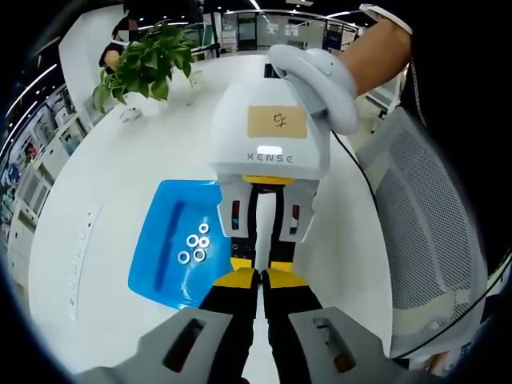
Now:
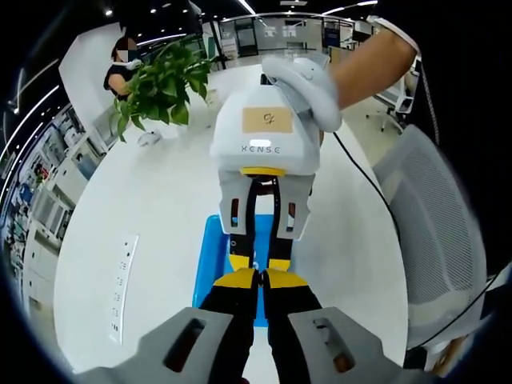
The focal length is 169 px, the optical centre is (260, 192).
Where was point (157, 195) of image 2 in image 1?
[125, 167]
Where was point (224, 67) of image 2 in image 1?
[218, 54]
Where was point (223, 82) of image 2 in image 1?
[214, 68]
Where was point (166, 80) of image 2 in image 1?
[150, 53]
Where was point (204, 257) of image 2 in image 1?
[149, 225]
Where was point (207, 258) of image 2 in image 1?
[154, 227]
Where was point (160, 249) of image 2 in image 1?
[117, 220]
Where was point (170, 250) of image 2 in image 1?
[126, 221]
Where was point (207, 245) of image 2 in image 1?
[155, 213]
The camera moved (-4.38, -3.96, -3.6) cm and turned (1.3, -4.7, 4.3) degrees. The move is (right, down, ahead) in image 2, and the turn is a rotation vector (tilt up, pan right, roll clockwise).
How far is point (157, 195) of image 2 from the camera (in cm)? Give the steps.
In image 1: (125, 167)
Lens distortion: too large to triangulate
Depth by eye ≈ 39.2 cm
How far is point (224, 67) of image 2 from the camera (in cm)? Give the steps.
In image 1: (218, 54)
Lens distortion: too large to triangulate
Depth by eye ≈ 135.4 cm
